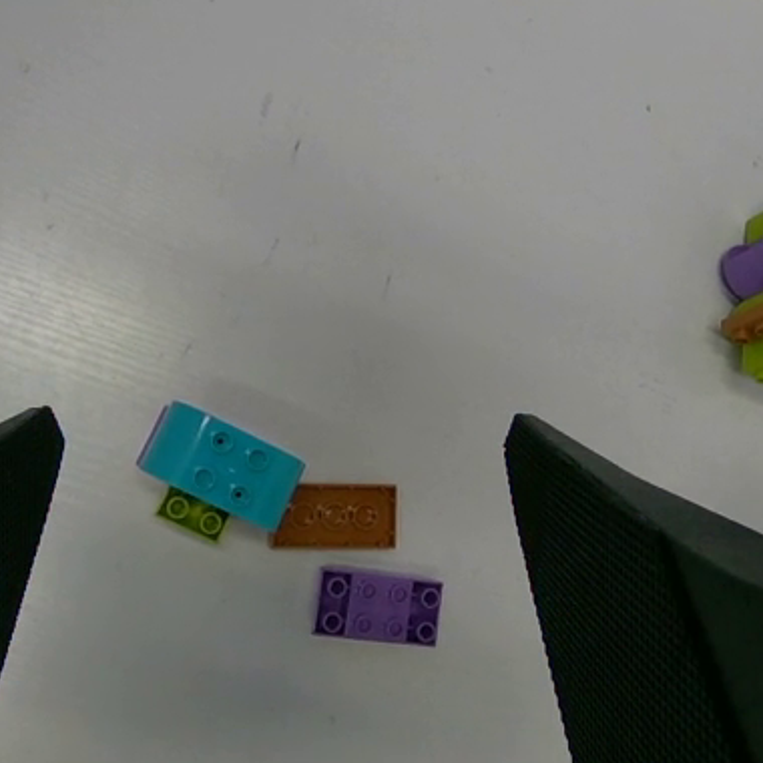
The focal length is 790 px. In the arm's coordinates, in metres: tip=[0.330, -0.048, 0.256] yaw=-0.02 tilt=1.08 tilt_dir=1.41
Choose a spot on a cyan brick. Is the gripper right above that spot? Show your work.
Cyan brick: at (223, 458)
Spot straight below the gripper: (192, 451)
Error right in the image: about 0.012 m
Error up in the image: about -0.003 m
Image right, in the arm's axes = (cos(yaw), sin(yaw)) = (cos(-0.02), sin(-0.02)) = (1.000, -0.020)
Image up, in the arm's axes = (-sin(yaw), cos(yaw)) = (0.020, 1.000)
Move = error right * image right + error up * image up = 0.012 * (1.000, -0.020) + (-0.003) * (0.020, 1.000) = (0.012, -0.003) m
Target = tip + move = (0.330, -0.048) + (0.012, -0.003) = (0.342, -0.051) m
Length of the move = sqrt(0.012^2 + (-0.003)^2) = 0.012 m
Lined up (within 0.02 m)? 0.012 < 0.02, so yes
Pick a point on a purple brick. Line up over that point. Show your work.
Purple brick: at (378, 605)
Spot straight below the gripper: (192, 451)
Error right in the image: about 0.096 m
Error up in the image: about -0.070 m
Image right, in the arm's axes = (cos(yaw), sin(yaw)) = (cos(-0.02), sin(-0.02)) = (1.000, -0.020)
Image up, in the arm's axes = (-sin(yaw), cos(yaw)) = (0.020, 1.000)
Move = error right * image right + error up * image up = 0.096 * (1.000, -0.020) + (-0.070) * (0.020, 1.000) = (0.095, -0.072) m
Target = tip + move = (0.330, -0.048) + (0.095, -0.072) = (0.425, -0.120) m
Length of the move = sqrt(0.095^2 + (-0.072)^2) = 0.119 m
Lined up before moving (within 0.02 m)? 0.119 >= 0.02, so no
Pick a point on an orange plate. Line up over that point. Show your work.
Orange plate: at (334, 515)
Spot straight below the gripper: (192, 451)
Error right in the image: about 0.078 m
Error up in the image: about -0.028 m
Image right, in the arm's axes = (cos(yaw), sin(yaw)) = (cos(-0.02), sin(-0.02)) = (1.000, -0.020)
Image up, in the arm's axes = (-sin(yaw), cos(yaw)) = (0.020, 1.000)
Move = error right * image right + error up * image up = 0.078 * (1.000, -0.020) + (-0.028) * (0.020, 1.000) = (0.077, -0.030) m
Target = tip + move = (0.330, -0.048) + (0.077, -0.030) = (0.407, -0.078) m
Length of the move = sqrt(0.077^2 + (-0.030)^2) = 0.083 m
Lined up before moving (within 0.02 m)? 0.083 >= 0.02, so no
